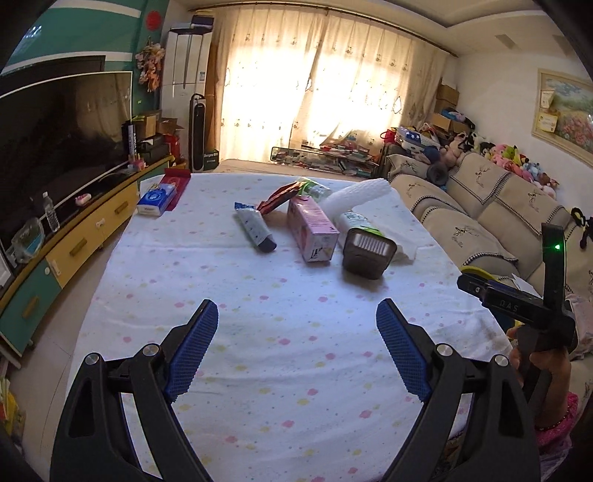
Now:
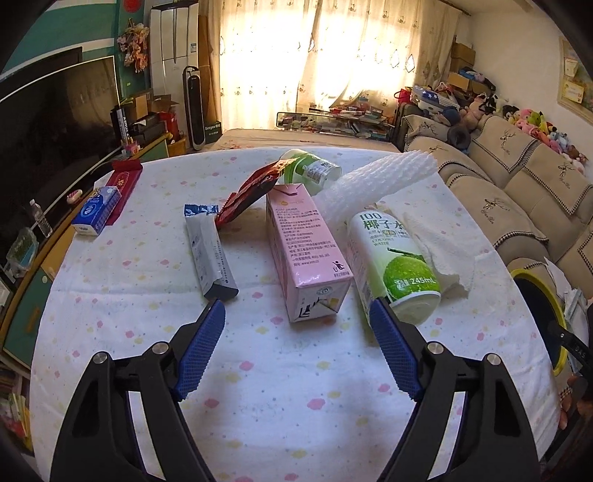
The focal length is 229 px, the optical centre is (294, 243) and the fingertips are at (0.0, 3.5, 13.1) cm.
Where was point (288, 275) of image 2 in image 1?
[307, 232]
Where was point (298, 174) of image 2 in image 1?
[305, 192]
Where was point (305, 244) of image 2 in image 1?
[315, 220]
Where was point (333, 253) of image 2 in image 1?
[329, 224]
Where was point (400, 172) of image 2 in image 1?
[366, 192]
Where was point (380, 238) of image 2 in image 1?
[354, 222]
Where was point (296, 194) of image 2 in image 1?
[307, 200]
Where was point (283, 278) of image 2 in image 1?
[301, 241]
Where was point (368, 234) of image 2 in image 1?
[349, 220]
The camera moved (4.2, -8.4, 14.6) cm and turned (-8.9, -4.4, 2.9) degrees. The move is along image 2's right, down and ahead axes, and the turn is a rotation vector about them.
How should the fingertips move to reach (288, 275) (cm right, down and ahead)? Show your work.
Match in image 1: (307, 232)
Lens distortion: small
Corrected for the turn = (307, 232) rotated by (8.9, 4.4, -2.9) degrees = (324, 194)
Disparity in y = 194 - 275 = -81 px
Pixels from centre = 194 - 243 = -49 px
Depth = (focal length * move down - pixels from centre * move ahead) / disparity = (229 * (-8.4) - (-49) * 14.6) / (-81) = (-1923.6 - (-715.4)) / (-81) = -1208.2 / (-81) = 14.9 cm
Right of the camera = (x - centre x) * depth / focal length = (288 - 294) * 14.9 / 229 = -0.4 cm
Down from the camera = (y - centre y) * depth / focal length = (275 - 243) * 14.9 / 229 = 2.1 cm
From the fingertips = (right, down, depth) - fingertips = (-0.4, 2.1, 14.9) - (0.0, 3.5, 13.1) = (-0.4, -1.4, 1.8) cm
Between the fingers? no
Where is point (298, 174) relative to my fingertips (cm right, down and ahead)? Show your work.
Match in image 1: (305, 192)
Lens distortion: small
Corrected for the turn = (305, 192) rotated by (8.9, 4.4, -2.9) degrees = (320, 152)
Disparity in x = 320 - 298 = 22 px
Pixels from centre = 320 - 294 = 26 px
Depth = (focal length * move right - pixels from centre * move ahead) / disparity = (229 * 4.2 - 26 * 14.6) / 22 = (961.8 - 379.6) / 22 = 582.2 / 22 = 26.5 cm
Right of the camera ≈ 0.5 cm
Down from the camera ≈ -8.3 cm
From the fingertips = (right, down, depth) - fingertips = (0.5, -8.3, 26.5) - (0.0, 3.5, 13.1) = (0.5, -11.8, 13.4) cm
Between the fingers? no
